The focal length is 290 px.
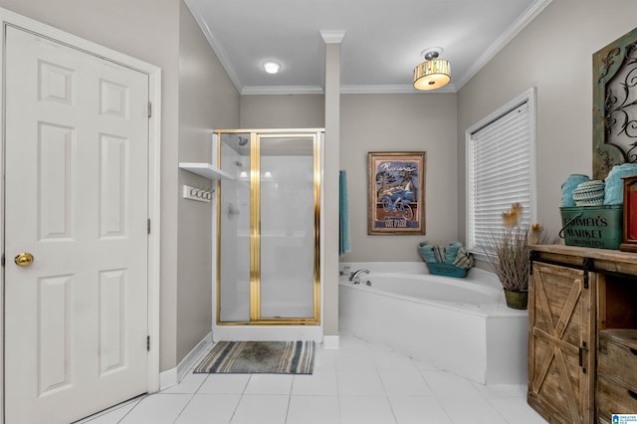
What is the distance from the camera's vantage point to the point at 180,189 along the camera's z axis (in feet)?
6.38

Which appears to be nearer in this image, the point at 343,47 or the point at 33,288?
the point at 33,288

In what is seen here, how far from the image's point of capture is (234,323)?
8.45 feet

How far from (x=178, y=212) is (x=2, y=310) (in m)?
0.91

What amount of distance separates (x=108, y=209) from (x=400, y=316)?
218 cm

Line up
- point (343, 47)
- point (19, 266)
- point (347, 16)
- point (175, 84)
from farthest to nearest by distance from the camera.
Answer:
point (343, 47) → point (347, 16) → point (175, 84) → point (19, 266)

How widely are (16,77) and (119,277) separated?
1114mm

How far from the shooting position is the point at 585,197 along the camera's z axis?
141 centimetres

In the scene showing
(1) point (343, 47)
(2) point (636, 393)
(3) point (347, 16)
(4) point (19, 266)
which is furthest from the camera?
(1) point (343, 47)

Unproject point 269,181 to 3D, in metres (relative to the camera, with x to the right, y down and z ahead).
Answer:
(-0.45, -0.28, 2.60)

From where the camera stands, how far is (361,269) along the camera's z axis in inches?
127

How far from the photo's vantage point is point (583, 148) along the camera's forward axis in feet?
5.72

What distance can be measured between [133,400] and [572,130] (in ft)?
10.5

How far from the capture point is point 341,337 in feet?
8.61

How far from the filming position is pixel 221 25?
7.60ft

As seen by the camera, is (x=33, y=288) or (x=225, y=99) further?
(x=225, y=99)

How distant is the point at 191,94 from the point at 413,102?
2439 millimetres

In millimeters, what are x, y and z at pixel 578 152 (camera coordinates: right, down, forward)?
(1618, -368, 1773)

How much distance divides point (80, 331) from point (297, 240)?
5.19 ft

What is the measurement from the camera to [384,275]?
126 inches

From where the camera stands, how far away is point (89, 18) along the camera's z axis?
1.62 m

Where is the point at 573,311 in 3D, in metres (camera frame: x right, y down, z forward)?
(1.23, 0.48, 1.37)

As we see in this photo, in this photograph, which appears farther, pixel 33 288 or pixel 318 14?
pixel 318 14
